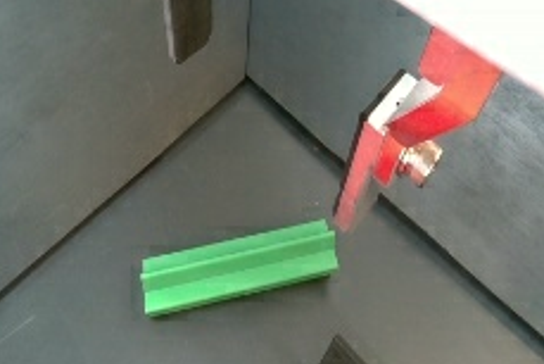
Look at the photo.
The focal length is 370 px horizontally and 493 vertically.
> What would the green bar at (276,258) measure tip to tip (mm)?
150 mm
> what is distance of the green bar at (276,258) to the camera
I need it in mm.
290 mm
